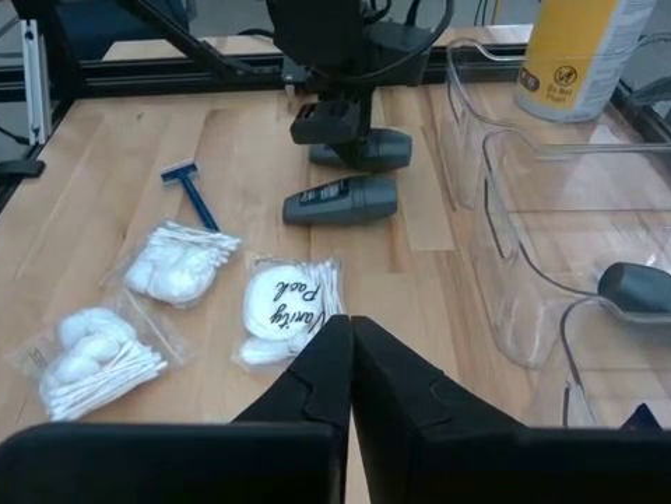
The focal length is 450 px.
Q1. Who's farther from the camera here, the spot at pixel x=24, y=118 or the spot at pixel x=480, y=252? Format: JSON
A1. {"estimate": "spot at pixel x=24, y=118"}

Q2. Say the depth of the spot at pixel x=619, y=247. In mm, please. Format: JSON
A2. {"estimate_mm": 426}

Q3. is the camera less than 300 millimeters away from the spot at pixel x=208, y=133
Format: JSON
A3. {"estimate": false}

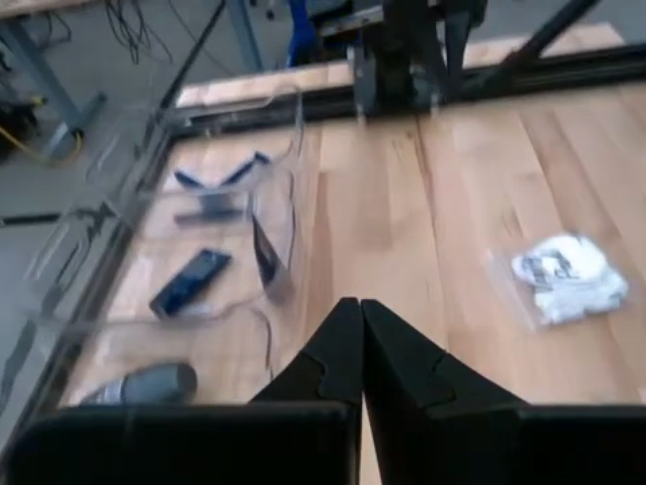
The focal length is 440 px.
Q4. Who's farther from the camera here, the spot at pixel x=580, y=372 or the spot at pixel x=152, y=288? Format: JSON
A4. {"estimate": "spot at pixel x=152, y=288"}

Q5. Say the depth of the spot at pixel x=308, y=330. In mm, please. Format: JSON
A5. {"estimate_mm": 434}

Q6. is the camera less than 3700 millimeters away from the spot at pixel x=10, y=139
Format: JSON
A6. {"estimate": true}

